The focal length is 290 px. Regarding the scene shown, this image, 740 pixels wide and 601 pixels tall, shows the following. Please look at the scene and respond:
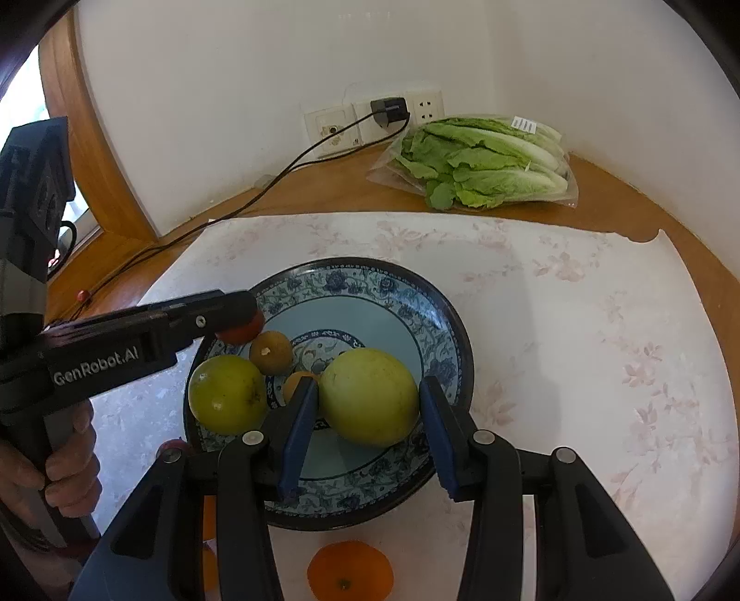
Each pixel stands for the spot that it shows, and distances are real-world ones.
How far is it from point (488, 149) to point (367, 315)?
8.76 inches

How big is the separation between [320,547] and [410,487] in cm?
5.8

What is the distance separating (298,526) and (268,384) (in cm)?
8.9

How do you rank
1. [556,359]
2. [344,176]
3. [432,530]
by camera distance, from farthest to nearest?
[344,176]
[556,359]
[432,530]

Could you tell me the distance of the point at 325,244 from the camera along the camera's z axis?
264 millimetres

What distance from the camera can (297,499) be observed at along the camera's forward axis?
0.11 meters

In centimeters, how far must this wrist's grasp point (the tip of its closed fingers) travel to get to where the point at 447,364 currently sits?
4.3

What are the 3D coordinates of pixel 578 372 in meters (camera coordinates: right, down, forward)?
(0.122, 0.037, 0.133)

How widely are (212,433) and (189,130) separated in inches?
18.10

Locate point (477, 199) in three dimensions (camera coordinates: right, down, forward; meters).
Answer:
(0.108, -0.110, 0.256)

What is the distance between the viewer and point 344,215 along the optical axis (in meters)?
0.30

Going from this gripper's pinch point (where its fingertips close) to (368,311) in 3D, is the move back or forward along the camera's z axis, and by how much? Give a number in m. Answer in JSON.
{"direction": "forward", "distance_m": 0.058}

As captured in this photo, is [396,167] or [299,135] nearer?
[396,167]

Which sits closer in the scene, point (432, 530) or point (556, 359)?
point (432, 530)

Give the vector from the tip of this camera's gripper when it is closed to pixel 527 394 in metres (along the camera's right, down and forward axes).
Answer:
(0.085, 0.010, 0.005)

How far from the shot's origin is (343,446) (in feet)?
0.43

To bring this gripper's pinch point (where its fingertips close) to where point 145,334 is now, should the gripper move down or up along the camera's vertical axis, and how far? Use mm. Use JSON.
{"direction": "up", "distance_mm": 28}

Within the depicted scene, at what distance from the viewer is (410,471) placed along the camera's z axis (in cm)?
11.0

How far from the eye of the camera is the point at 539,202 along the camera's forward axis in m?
0.26

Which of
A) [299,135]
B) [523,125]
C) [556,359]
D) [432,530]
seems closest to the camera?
[432,530]

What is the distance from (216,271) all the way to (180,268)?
0.08m

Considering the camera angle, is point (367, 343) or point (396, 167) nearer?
point (367, 343)

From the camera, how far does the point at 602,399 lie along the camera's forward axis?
117mm

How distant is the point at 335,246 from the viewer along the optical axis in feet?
0.85

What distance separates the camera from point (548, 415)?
0.12 metres

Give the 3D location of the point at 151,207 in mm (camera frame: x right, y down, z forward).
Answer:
(-394, -183, 376)

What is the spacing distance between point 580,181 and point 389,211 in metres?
0.28
